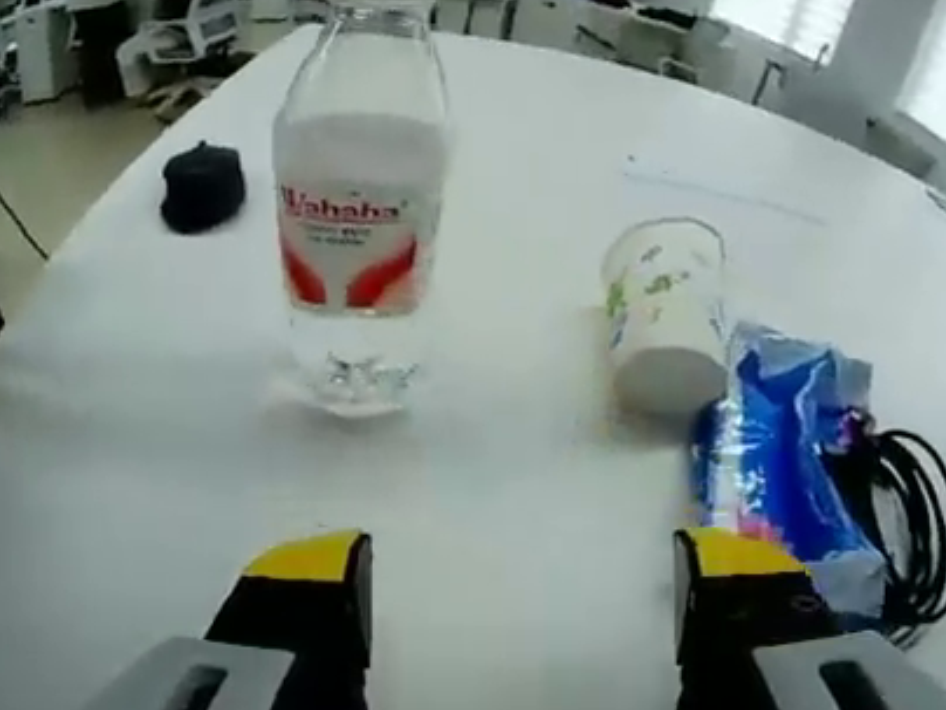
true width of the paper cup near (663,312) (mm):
57
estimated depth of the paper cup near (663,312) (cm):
21.3
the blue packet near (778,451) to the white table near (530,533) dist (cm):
11.9
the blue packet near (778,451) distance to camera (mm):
202
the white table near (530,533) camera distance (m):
0.179
